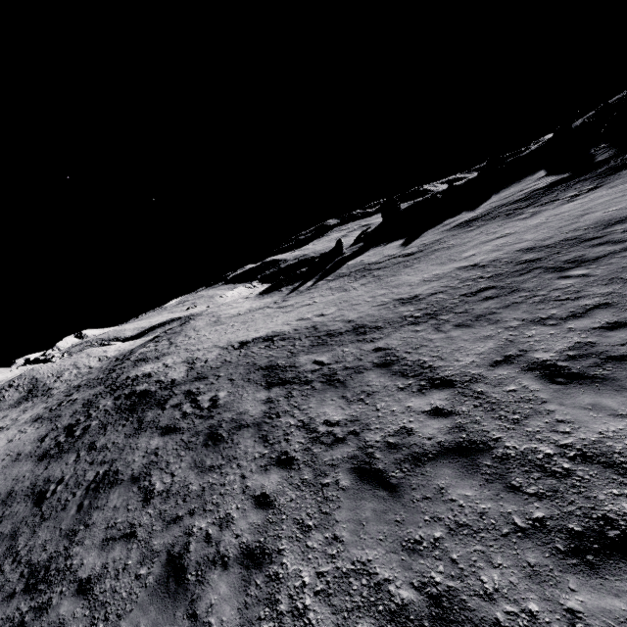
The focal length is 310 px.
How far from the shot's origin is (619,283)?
7.91m

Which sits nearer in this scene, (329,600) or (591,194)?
(329,600)

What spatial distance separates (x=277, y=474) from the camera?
7.09 meters

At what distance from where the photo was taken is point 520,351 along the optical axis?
286 inches

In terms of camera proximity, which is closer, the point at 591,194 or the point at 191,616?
the point at 191,616

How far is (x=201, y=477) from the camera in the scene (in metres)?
8.22

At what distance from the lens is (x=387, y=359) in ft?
31.8

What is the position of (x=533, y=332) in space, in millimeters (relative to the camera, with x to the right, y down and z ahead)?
(5410, 470, 7711)

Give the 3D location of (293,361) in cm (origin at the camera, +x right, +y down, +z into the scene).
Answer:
(-83, 196, 1292)

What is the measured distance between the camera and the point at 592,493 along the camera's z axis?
13.1 ft

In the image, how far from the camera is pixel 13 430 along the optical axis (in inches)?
790

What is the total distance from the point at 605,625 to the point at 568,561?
1.85 feet

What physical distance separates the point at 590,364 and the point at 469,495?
11.9 feet

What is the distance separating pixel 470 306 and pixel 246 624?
1007 centimetres

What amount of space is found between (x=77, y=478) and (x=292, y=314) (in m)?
13.7

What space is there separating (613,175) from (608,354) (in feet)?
62.5

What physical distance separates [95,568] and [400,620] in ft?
22.4

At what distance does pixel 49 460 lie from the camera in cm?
1305

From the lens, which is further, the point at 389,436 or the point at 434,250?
the point at 434,250

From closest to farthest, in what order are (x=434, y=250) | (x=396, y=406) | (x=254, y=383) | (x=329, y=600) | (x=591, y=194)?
(x=329, y=600) < (x=396, y=406) < (x=254, y=383) < (x=591, y=194) < (x=434, y=250)

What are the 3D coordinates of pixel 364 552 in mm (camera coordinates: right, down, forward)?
(771, 3576, 4699)

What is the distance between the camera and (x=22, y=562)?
8.04 meters

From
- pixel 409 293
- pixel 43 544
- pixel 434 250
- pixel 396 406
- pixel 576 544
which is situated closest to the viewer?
pixel 576 544
